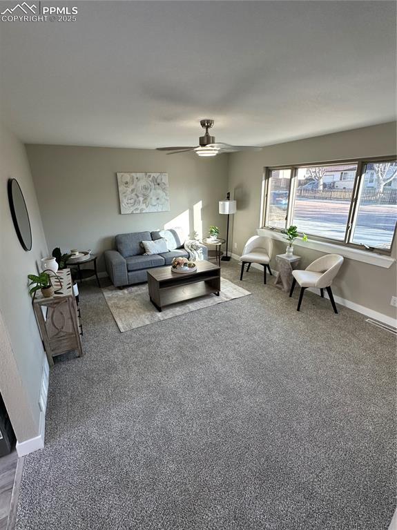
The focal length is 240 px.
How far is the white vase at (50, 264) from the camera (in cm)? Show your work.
Edges: (41, 265), (58, 265)
Actual size ~ 20.3 cm
Size in pixels = 58 - 41 = 17 px
Distance = focal length * actual size / size in pixels = 240 * 20.3 / 17 = 286.6 cm
